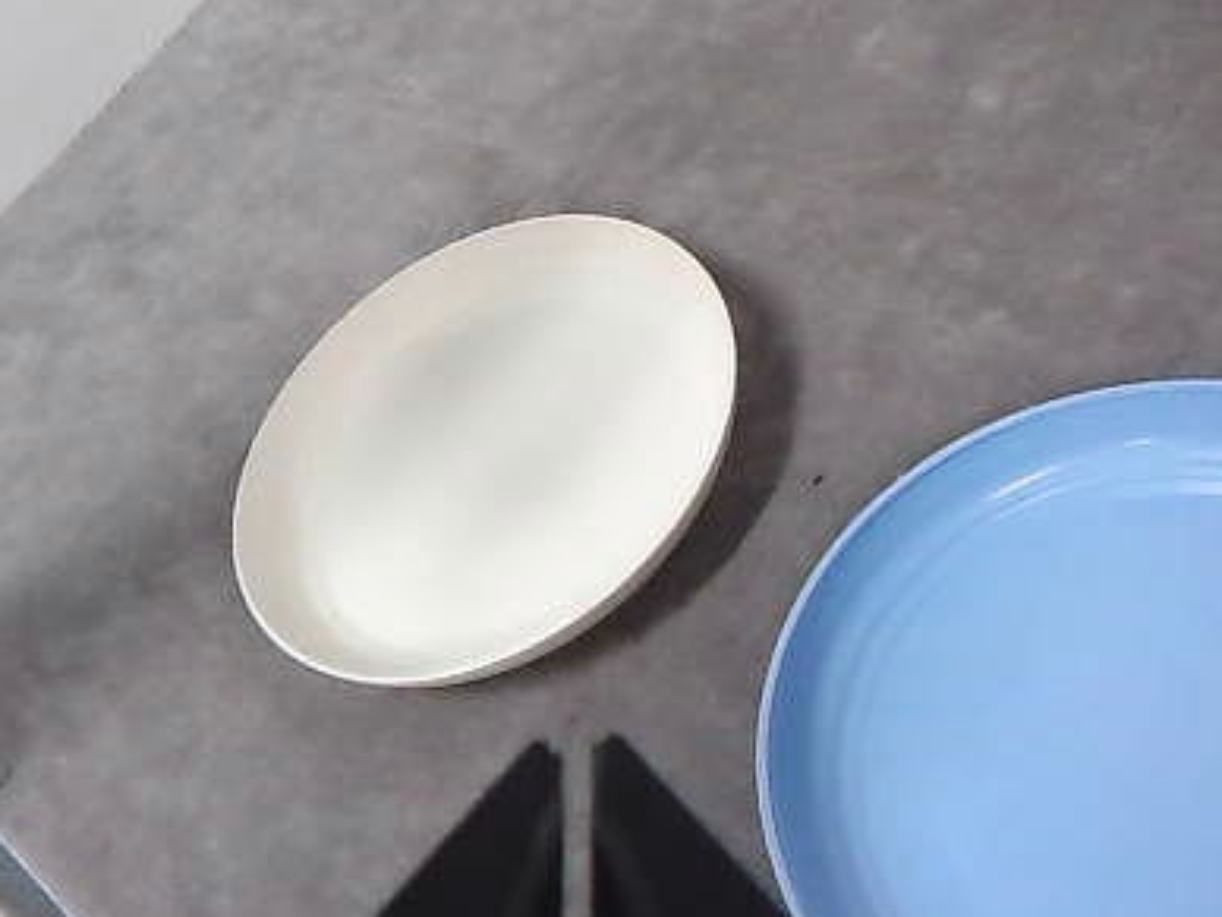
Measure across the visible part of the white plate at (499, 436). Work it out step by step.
True span ~ 19.6 cm
Edges: (290, 651), (689, 252)
Span in the image = sqrt((689 - 290)**2 + (651 - 252)**2) = 564 px
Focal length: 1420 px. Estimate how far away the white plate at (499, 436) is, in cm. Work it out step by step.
Distance = focal length * true span / span in the image = 1420 * 19.6 / 564 = 49.3 cm
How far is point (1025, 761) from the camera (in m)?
0.37
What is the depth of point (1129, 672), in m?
0.37
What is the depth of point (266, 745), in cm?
49.6
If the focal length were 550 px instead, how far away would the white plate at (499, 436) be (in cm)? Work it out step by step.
Distance = focal length * true span / span in the image = 550 * 19.6 / 564 = 19.1 cm
